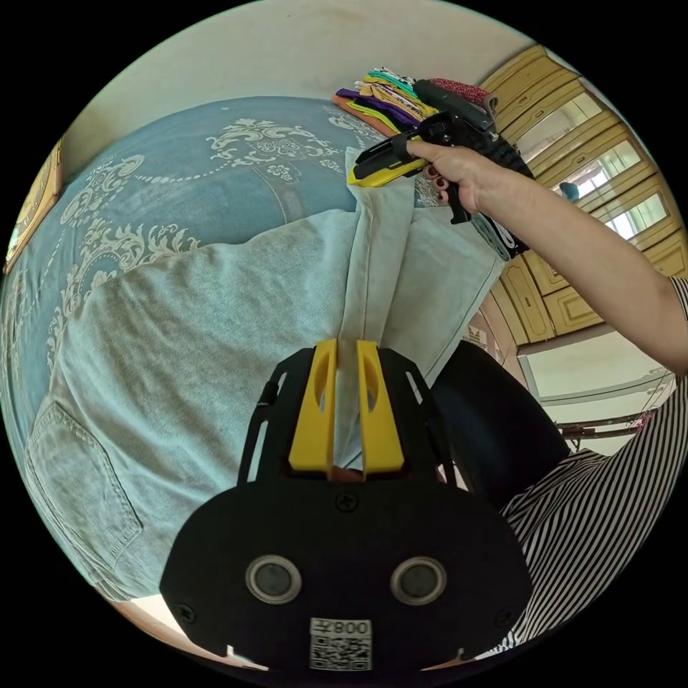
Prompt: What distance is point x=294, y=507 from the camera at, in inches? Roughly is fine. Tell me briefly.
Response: Looking through the camera, point x=294, y=507 is about 2 in away.

